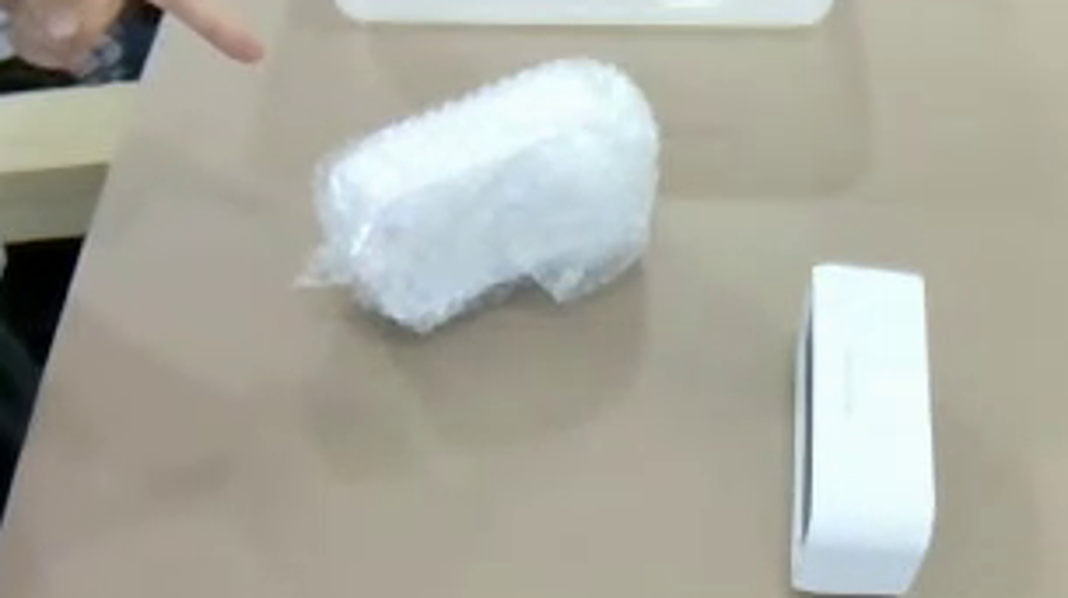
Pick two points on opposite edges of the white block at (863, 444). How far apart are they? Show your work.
Physical size ≈ 13.7 cm
Edge pixels: (863, 271), (863, 596)
Size in the image = 596 - 271 = 325 px
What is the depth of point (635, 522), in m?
0.549
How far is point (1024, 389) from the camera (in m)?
0.583
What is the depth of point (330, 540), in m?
0.545
